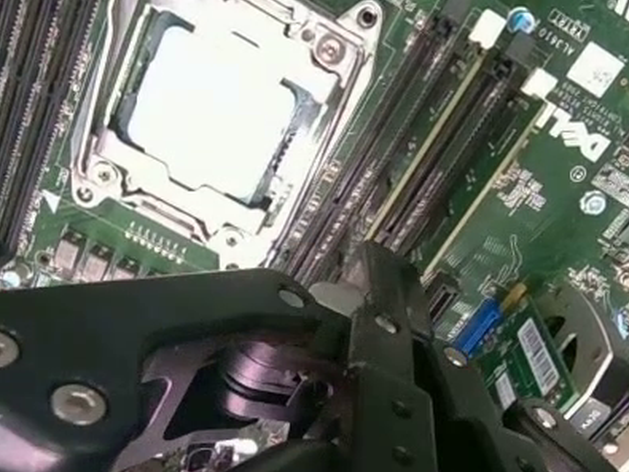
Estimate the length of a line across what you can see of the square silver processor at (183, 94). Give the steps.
Actual size ≈ 7.4 cm
Endpoints: (100, 66), (330, 145)
Size in pixels = sqrt((330 - 100)^2 + (145 - 66)^2) = 243 px
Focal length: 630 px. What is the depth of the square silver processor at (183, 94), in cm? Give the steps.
Depth = focal length * actual size / size in pixels = 630 * 7.4 / 243 = 19.2 cm
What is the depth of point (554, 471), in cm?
11.2
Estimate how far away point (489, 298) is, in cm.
22.6
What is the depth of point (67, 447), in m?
0.07
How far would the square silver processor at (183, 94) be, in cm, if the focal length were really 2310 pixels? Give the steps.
Depth = focal length * actual size / size in pixels = 2310 * 7.4 / 243 = 70.3 cm
